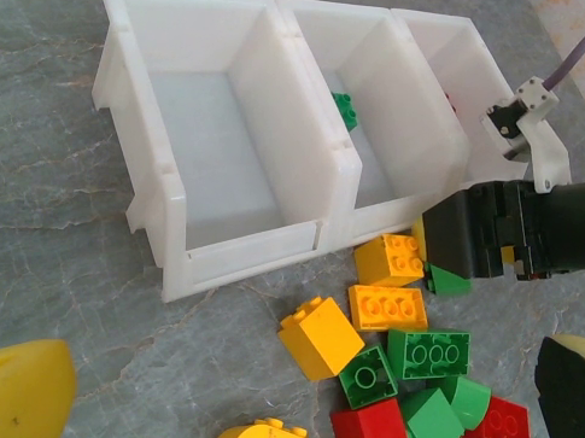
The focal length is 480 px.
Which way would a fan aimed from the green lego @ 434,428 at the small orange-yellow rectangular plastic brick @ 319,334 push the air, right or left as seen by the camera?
left
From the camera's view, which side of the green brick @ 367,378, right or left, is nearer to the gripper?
left
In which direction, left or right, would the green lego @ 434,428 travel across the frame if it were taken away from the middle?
right
